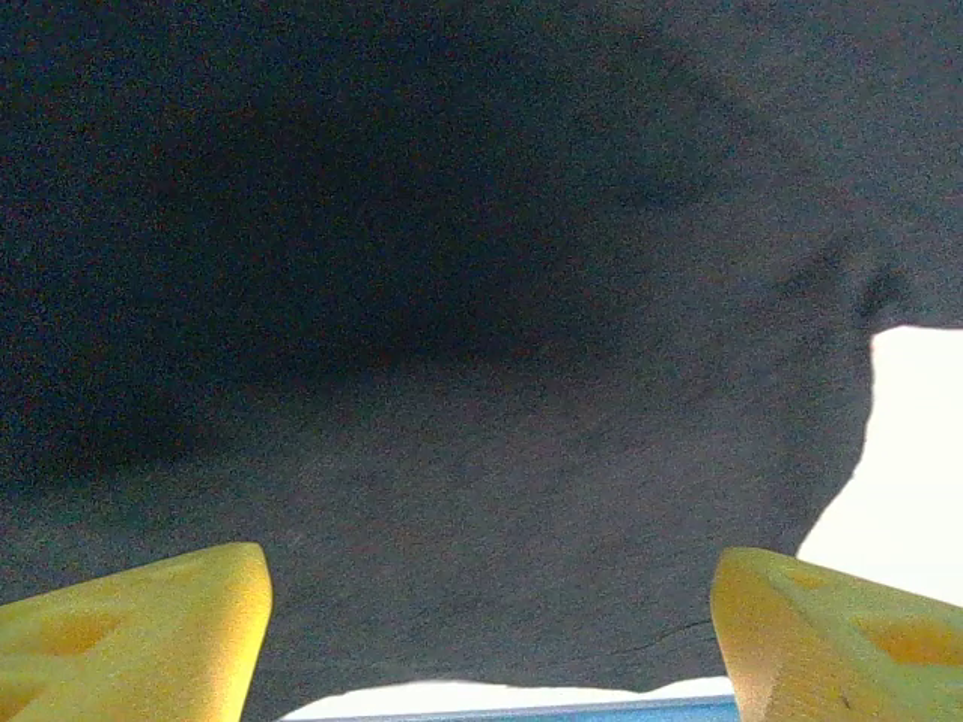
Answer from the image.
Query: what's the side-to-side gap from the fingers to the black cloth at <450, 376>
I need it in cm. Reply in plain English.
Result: Taken left-right from the claw, the black cloth at <450, 376> is located 0.8 centimetres left.
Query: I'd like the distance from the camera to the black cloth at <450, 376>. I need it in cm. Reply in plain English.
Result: Along the camera's viewing axis, the black cloth at <450, 376> is 11.9 centimetres out.
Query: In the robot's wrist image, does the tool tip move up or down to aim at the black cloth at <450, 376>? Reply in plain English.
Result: In the wrist camera image, pointing straight at the black cloth at <450, 376> requires the gripper to move up.
